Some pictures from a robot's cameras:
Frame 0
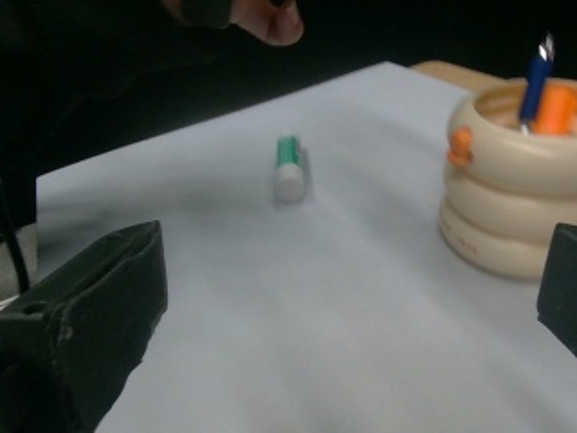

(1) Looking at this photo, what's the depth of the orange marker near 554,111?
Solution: about 9.2 inches
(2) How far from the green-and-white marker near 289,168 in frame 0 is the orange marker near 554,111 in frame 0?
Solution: about 7.9 inches
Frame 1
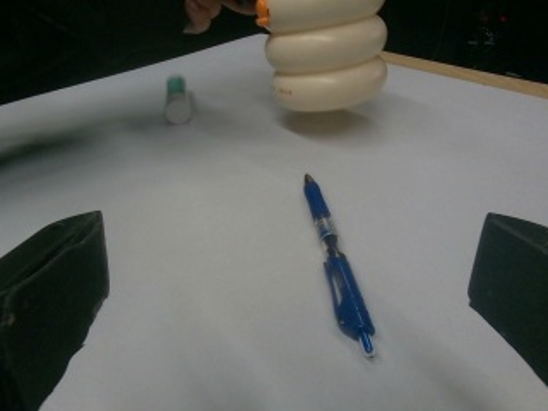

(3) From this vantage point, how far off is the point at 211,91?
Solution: about 18.1 inches
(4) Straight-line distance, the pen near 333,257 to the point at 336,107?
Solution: about 5.6 inches
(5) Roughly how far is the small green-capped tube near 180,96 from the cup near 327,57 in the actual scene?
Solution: about 6.7 inches
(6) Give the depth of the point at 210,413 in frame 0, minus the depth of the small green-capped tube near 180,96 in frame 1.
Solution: -6.9 inches
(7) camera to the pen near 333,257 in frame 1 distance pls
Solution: about 8.5 inches
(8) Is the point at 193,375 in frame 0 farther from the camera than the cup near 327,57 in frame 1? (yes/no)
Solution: no
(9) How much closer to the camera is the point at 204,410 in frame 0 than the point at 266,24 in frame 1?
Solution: 3.1 inches
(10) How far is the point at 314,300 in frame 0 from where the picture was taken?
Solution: about 10.2 inches
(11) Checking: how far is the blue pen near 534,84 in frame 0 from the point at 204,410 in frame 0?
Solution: about 10.7 inches
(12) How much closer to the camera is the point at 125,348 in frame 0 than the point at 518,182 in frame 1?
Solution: 8.0 inches
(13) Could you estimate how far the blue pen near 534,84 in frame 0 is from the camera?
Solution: about 9.2 inches
